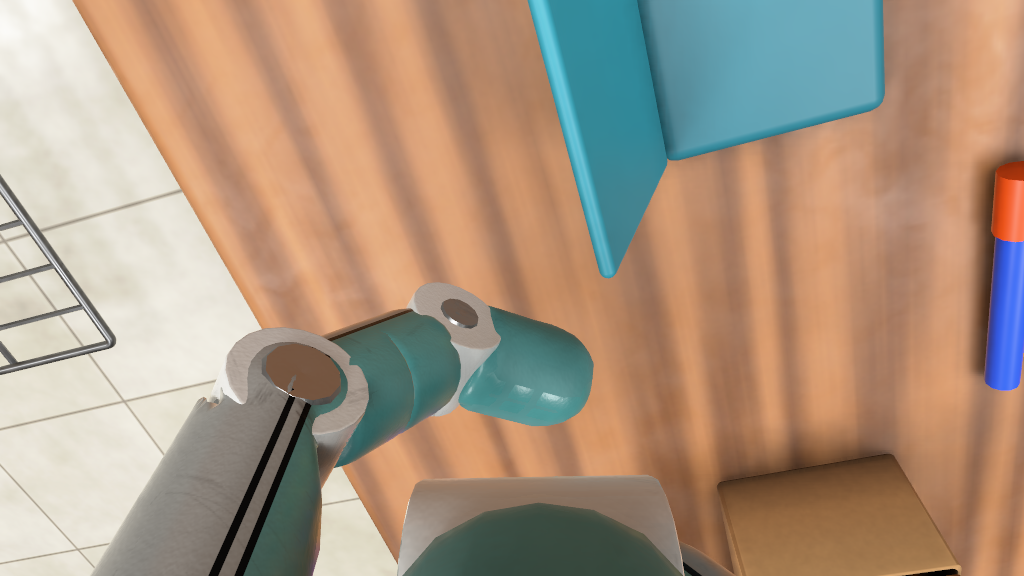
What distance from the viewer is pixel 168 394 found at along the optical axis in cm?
144.6

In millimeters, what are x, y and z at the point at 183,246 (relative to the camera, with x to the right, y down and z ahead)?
(-608, -77, 1259)

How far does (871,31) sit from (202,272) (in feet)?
4.04

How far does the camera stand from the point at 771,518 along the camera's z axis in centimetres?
44.8

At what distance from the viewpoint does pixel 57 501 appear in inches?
64.43

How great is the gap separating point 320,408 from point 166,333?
145.0 centimetres

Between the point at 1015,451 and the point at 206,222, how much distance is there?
0.54 metres

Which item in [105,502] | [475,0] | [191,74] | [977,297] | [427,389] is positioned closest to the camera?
[427,389]

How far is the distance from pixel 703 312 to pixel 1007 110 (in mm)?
184

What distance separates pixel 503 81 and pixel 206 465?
0.31 m

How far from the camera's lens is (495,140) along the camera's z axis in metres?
0.36

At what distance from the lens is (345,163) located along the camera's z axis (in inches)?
14.74

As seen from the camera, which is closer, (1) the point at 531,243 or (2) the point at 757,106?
(2) the point at 757,106

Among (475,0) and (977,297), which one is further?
(977,297)

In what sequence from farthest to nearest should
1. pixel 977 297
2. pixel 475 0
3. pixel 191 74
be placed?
pixel 977 297
pixel 191 74
pixel 475 0

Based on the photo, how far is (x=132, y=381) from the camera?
1.43 metres

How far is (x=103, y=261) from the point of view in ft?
4.21

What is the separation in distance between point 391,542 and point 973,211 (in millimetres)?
455

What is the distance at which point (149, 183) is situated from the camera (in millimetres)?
1196

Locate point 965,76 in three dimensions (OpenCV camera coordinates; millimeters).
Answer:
(224, -105, 337)

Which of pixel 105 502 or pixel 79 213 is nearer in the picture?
pixel 79 213

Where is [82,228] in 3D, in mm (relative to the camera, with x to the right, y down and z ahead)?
(-788, -109, 1248)

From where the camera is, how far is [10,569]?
5.845 ft
